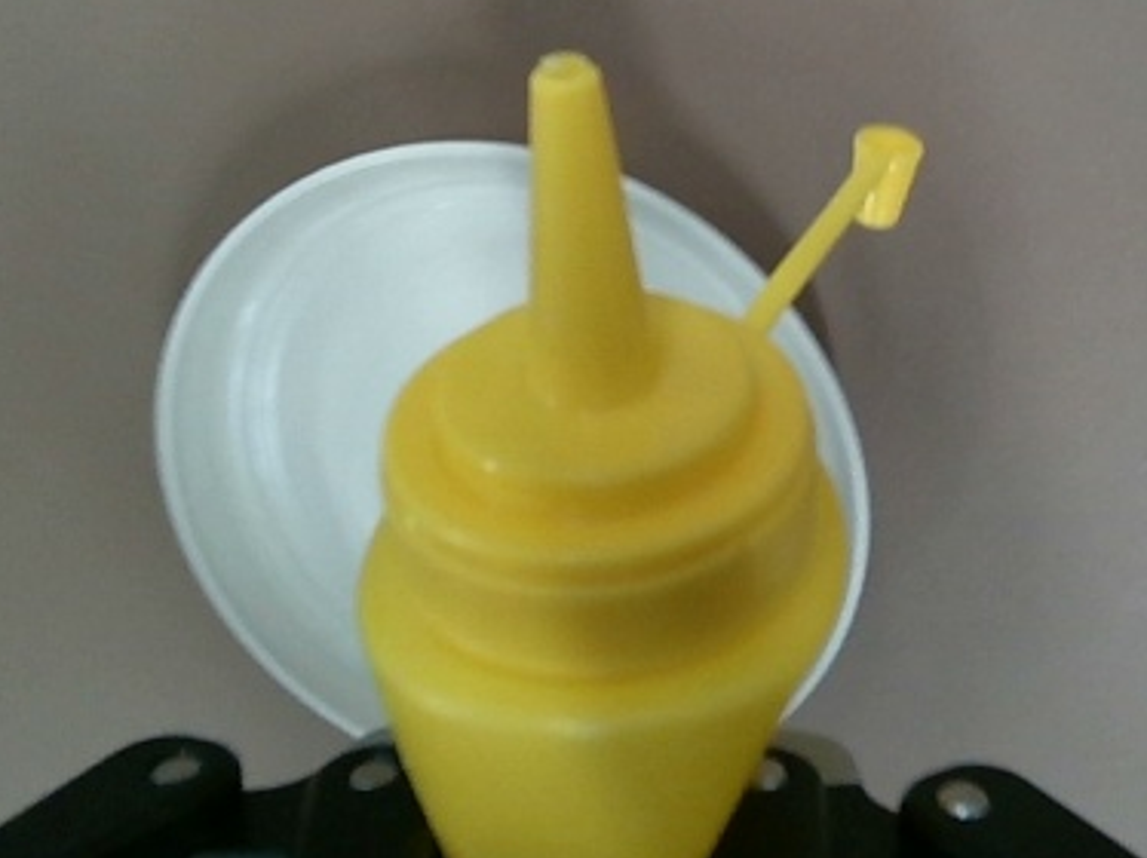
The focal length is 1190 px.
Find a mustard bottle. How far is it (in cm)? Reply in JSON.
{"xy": [599, 556], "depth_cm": 8.6}
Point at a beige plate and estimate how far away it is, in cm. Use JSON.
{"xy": [274, 402], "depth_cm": 34.2}
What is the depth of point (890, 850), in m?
0.112
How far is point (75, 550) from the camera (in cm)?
39.1
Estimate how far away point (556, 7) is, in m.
0.305
